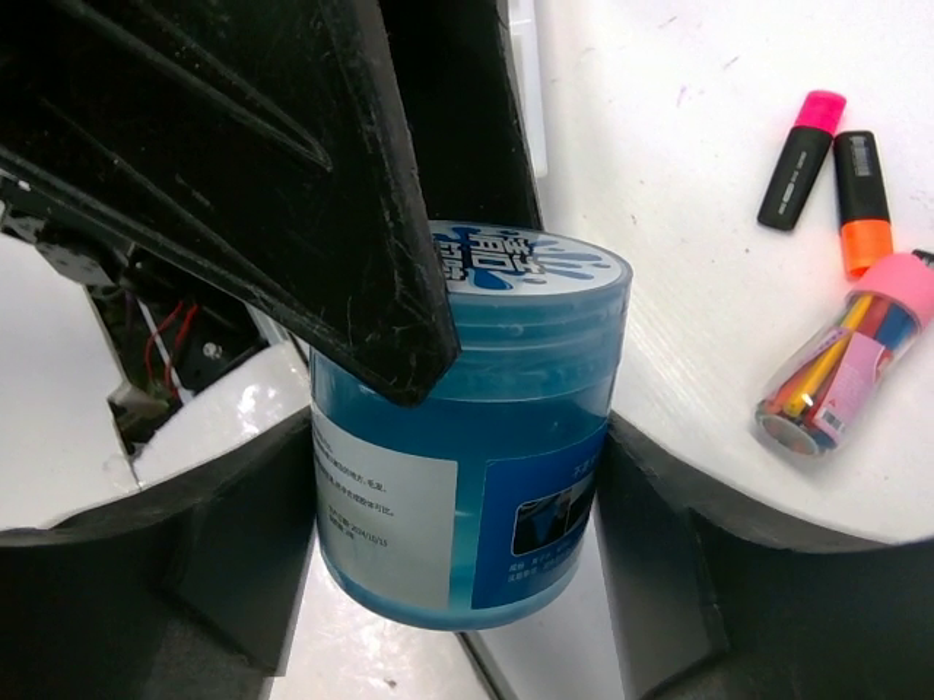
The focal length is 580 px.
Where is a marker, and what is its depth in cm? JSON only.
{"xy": [809, 139], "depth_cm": 37.9}
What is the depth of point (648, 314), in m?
0.376
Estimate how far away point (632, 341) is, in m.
0.371
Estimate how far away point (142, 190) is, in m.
0.078
